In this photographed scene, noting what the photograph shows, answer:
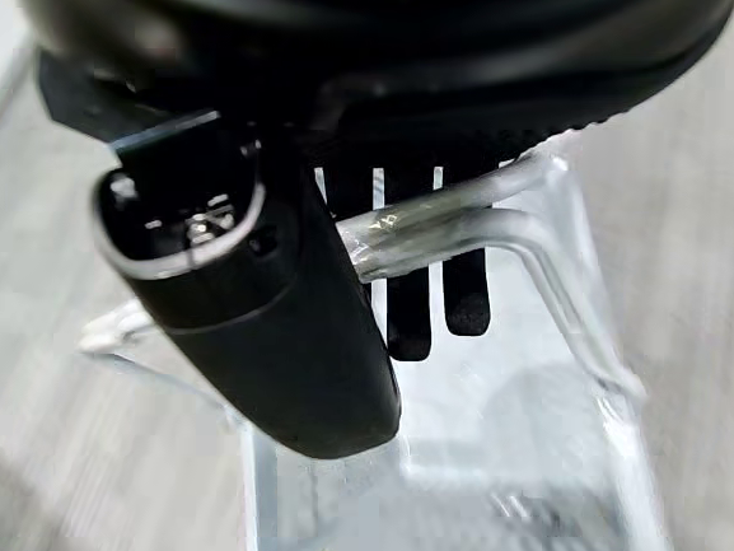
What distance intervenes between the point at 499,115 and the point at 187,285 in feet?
0.171

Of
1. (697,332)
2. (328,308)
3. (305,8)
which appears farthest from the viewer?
(697,332)

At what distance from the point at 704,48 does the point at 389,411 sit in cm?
8.9

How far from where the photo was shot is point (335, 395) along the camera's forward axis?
77 mm

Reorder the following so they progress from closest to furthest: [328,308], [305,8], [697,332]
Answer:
1. [305,8]
2. [328,308]
3. [697,332]

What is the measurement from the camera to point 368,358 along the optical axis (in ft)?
0.265

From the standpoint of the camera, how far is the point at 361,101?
0.172 ft

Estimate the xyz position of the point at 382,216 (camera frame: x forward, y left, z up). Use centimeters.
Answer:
(9.5, -0.4, 1.5)

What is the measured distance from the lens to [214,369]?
0.067 meters

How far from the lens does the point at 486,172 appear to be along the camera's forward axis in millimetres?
90

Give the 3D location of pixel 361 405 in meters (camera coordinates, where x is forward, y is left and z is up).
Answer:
(0.083, 0.001, -0.028)

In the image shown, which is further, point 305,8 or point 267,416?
point 267,416

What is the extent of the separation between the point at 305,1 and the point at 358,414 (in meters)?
0.073

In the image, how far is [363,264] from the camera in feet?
0.325

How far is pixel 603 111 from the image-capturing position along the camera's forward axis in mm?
60

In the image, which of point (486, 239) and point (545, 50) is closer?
point (545, 50)

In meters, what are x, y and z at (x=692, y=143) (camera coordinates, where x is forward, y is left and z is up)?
(0.616, -0.535, 0.217)

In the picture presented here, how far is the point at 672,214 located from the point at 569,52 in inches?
27.83

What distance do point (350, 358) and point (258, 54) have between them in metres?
0.053

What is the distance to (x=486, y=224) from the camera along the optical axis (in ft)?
0.319

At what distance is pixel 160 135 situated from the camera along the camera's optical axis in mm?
52

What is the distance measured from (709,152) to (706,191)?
0.073 metres
